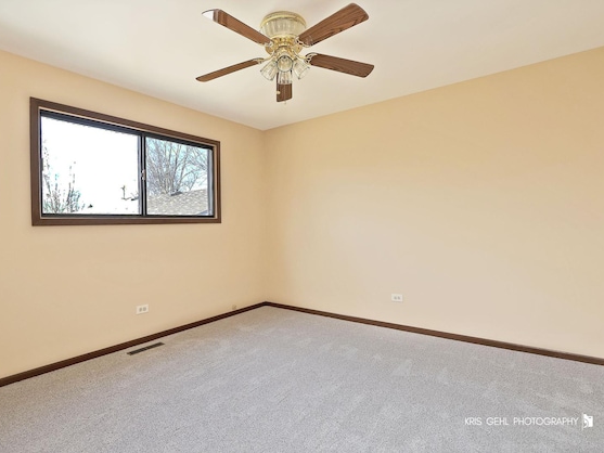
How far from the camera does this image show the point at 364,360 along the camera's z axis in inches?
112

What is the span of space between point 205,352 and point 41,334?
137cm

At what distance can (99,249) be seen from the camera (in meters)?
2.93

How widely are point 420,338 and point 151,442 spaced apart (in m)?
2.69

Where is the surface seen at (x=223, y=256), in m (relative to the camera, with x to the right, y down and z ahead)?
(-1.07, 0.40, 4.22)

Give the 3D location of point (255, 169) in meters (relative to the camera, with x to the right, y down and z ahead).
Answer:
(-0.72, -0.87, 4.74)

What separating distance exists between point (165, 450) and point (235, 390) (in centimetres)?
67

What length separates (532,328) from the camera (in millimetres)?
2992

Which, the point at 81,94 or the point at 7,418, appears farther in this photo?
the point at 81,94

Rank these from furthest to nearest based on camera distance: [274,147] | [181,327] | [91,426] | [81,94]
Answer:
1. [274,147]
2. [181,327]
3. [81,94]
4. [91,426]

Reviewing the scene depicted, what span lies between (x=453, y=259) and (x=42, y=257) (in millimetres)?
3874

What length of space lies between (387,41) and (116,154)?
2.76 meters

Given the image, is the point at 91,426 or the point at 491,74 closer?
the point at 91,426

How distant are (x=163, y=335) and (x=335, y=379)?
6.68 ft

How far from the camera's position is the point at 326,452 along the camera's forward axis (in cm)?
169

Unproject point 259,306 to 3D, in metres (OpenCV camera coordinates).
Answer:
(-0.65, 1.20, 4.71)

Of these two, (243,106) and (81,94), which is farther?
(243,106)

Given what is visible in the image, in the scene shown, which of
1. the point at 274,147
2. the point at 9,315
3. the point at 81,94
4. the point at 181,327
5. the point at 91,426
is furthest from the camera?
the point at 274,147

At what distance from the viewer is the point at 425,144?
3.52 metres

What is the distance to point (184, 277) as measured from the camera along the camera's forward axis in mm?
3701

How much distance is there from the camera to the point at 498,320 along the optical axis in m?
3.15

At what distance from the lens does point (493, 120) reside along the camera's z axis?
10.3ft

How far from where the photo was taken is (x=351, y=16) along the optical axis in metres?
1.73
